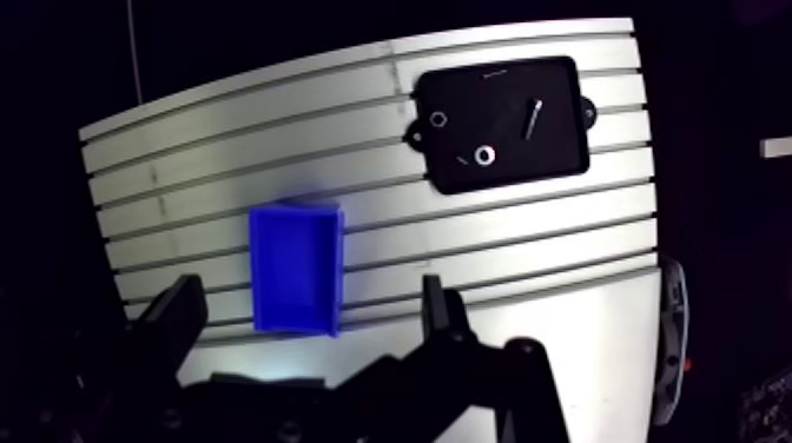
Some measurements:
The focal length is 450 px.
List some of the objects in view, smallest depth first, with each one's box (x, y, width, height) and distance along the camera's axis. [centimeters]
1. metal bolt: [429, 112, 19, 16]; 52.4 cm
2. metal bolt: [474, 145, 22, 22]; 53.5 cm
3. blue plastic bin: [249, 205, 95, 131]; 57.3 cm

